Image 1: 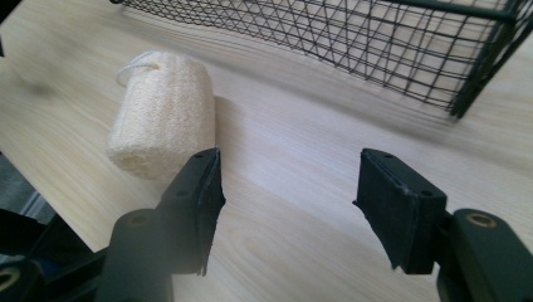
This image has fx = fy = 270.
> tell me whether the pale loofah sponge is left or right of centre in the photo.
left
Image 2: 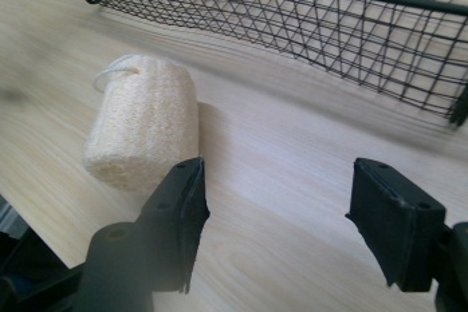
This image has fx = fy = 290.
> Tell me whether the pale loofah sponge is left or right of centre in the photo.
left
